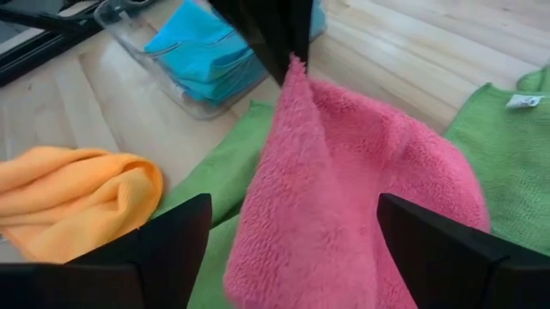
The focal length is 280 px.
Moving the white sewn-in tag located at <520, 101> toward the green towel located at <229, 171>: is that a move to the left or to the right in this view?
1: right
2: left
2
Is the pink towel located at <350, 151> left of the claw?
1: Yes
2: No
2
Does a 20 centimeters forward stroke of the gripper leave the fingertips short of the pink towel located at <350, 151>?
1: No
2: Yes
1
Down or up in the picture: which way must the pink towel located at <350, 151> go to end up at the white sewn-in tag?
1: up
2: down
1
